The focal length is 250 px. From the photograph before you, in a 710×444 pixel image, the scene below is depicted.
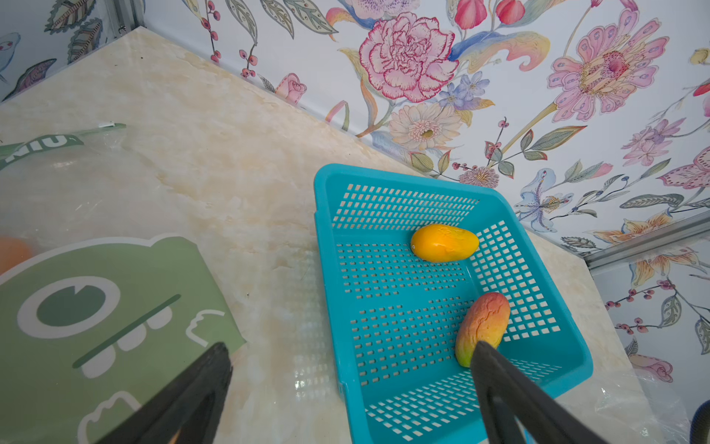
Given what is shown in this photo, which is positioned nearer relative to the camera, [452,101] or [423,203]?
[423,203]

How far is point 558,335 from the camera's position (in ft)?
1.109

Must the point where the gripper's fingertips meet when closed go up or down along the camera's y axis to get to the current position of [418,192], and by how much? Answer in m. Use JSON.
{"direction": "up", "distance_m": 0.082}

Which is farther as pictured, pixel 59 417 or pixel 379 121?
pixel 379 121

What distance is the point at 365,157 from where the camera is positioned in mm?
481

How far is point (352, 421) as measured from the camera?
6.69 inches

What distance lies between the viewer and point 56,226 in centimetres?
23.5

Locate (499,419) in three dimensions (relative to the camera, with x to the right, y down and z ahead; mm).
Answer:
(48, 62, 81)

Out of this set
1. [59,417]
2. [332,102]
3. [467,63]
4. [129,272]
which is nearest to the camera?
[59,417]

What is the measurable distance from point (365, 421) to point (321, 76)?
464 mm

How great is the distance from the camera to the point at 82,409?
0.440ft

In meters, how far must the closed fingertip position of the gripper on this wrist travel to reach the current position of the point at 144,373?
0.143

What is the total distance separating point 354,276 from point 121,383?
0.244m

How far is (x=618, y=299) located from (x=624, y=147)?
42.1cm

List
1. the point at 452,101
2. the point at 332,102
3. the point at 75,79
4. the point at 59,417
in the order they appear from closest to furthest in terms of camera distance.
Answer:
the point at 59,417 < the point at 75,79 < the point at 452,101 < the point at 332,102

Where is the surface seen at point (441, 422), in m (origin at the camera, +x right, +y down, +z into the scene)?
(0.078, 0.168, 0.216)

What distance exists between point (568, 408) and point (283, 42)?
0.727 meters

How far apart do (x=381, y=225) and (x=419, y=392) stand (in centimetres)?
20.2

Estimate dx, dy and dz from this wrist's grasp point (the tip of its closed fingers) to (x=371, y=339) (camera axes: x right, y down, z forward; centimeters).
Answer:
(2.4, 9.2, 21.4)

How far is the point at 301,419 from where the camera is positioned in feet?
0.807

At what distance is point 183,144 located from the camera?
1.088ft

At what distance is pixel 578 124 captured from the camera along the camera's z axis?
1.471ft

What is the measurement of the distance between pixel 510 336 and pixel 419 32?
0.456 metres

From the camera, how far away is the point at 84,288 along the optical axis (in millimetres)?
168

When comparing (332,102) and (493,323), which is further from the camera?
(332,102)

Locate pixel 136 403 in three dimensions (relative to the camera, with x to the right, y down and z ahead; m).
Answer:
(-0.124, 0.101, 0.143)

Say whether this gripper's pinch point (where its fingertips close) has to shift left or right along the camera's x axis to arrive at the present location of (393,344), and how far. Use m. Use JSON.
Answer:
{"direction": "right", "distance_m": 0.053}
